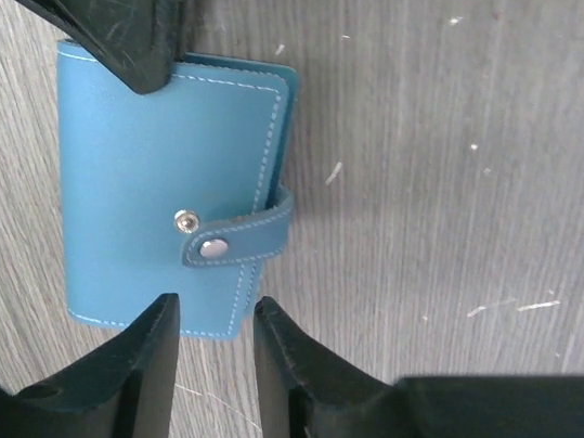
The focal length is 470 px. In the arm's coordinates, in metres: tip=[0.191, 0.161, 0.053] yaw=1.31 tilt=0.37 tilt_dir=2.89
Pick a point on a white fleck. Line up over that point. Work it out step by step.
White fleck: pixel (548, 304)
Spot straight below the gripper: (213, 288)
Gap right in the image ≈ 0.146 m
Gap up in the image ≈ -0.031 m
Image right, in the arm's axes = (cos(yaw), sin(yaw)) = (cos(1.31), sin(1.31)) = (0.258, 0.966)
Image up, in the arm's axes = (-sin(yaw), cos(yaw)) = (-0.966, 0.258)
Move = gap right · image right + gap up · image up = 0.146 · (0.258, 0.966) + (-0.031) · (-0.966, 0.258) = (0.068, 0.133) m
Goal = tip + move = (0.191, 0.161) + (0.068, 0.133) = (0.259, 0.294) m
Distance to move = √(0.068² + 0.133²) = 0.149 m
Lined up to begin with (within 0.02 m)? 0.149 ≥ 0.02, so no
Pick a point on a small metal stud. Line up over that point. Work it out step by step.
Small metal stud: pixel (185, 217)
Spot straight below the gripper: (213, 288)
Gap right in the image ≈ -0.009 m
Gap up in the image ≈ 0.022 m
Image right, in the arm's axes = (cos(yaw), sin(yaw)) = (cos(1.31), sin(1.31)) = (0.258, 0.966)
Image up, in the arm's axes = (-sin(yaw), cos(yaw)) = (-0.966, 0.258)
Move = gap right · image right + gap up · image up = -0.009 · (0.258, 0.966) + 0.022 · (-0.966, 0.258) = (-0.024, -0.003) m
Goal = tip + move = (0.191, 0.161) + (-0.024, -0.003) = (0.167, 0.158) m
Distance to move = √((-0.024)² + (-0.003)²) = 0.024 m
Lined up to begin with (within 0.02 m)? 0.024 ≥ 0.02, so no
